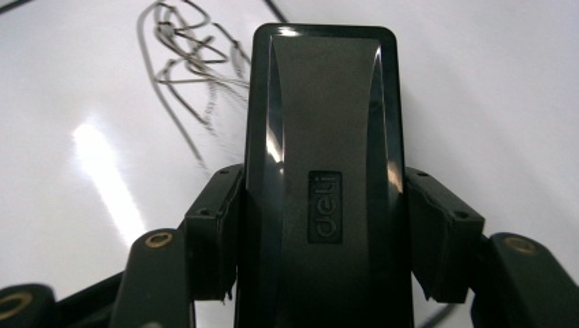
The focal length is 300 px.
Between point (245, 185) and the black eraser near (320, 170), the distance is 2.0 centimeters.
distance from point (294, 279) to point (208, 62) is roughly 10.0 centimeters
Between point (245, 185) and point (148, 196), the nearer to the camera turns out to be point (245, 185).
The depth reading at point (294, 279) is 7.1 centimeters.
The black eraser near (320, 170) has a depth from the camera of 7.7 centimeters.
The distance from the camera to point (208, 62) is 13.0 centimeters.
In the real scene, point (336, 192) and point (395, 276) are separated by 2.5 centimeters, point to point.
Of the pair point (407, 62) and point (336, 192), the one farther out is point (407, 62).
